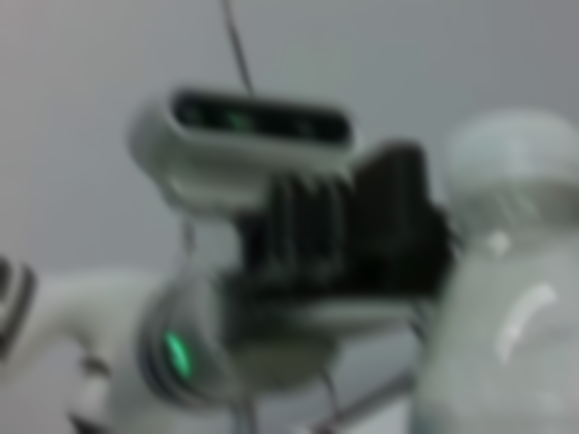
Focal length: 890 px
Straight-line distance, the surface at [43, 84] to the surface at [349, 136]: 458 mm.
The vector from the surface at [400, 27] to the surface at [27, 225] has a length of 354 mm.
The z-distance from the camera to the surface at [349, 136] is 345 mm.
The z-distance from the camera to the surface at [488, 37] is 757 mm.
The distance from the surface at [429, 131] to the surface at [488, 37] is 94 mm.
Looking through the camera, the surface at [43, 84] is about 739 mm away.
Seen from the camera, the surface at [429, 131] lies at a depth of 769 mm.
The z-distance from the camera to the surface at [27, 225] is 755 mm.
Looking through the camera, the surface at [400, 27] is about 752 mm away.
